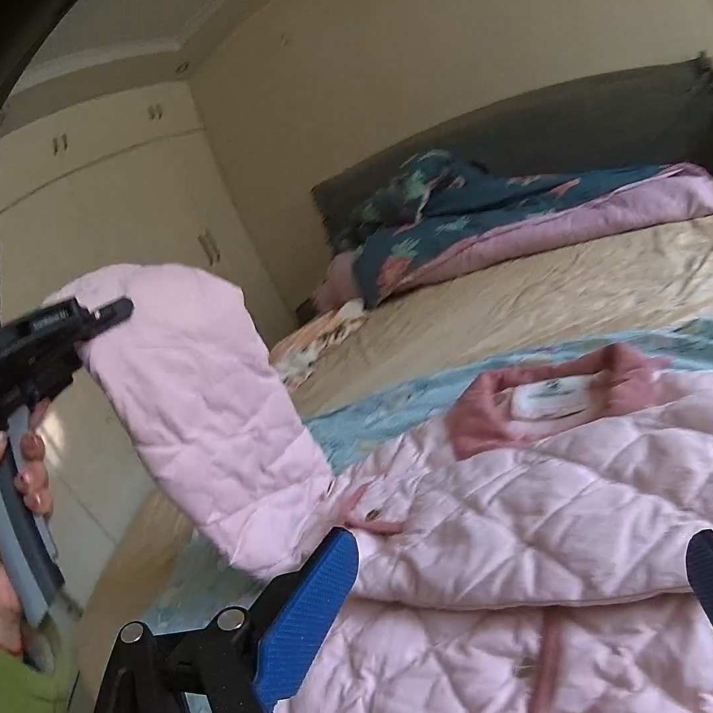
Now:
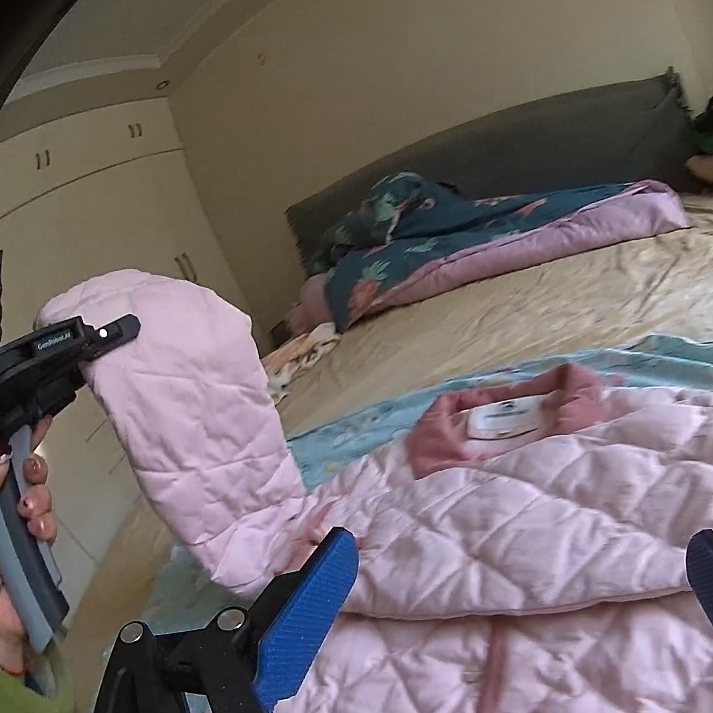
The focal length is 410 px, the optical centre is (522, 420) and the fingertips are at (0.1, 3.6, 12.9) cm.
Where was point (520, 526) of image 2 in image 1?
[576, 512]
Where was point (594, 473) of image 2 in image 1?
[651, 457]
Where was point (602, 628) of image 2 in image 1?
[663, 620]
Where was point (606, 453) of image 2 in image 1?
[664, 437]
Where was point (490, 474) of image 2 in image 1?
[541, 456]
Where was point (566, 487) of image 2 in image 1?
[623, 471]
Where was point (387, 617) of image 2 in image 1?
[430, 606]
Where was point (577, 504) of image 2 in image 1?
[635, 489]
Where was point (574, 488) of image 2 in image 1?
[632, 473]
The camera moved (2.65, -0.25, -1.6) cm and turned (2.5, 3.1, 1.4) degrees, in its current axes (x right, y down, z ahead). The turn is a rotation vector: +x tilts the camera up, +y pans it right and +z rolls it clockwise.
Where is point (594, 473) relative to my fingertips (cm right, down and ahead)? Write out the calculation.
Match in image 1: (651, 457)
Lens distortion: too large to triangulate
Depth by eye ≈ 31.9 cm
Right of the camera = (x - centre x) × depth / focal length = (594 - 522) × 31.9 / 410 = 5.6 cm
Down from the camera = (y - centre y) × depth / focal length = (473 - 420) × 31.9 / 410 = 4.1 cm
Offset = (right, down, depth) - fingertips = (5.6, 4.1, 31.9) - (0.1, 3.6, 12.9) = (5.5, 0.5, 19.0) cm
Between the fingers? no
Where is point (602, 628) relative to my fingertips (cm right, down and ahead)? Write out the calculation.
Match in image 1: (663, 620)
Lens distortion: too large to triangulate
Depth by eye ≈ 23.8 cm
Right of the camera ≈ 5.2 cm
Down from the camera ≈ 13.5 cm
Offset = (right, down, depth) - fingertips = (5.2, 13.5, 23.8) - (0.1, 3.6, 12.9) = (5.1, 9.9, 10.9) cm
Between the fingers? no
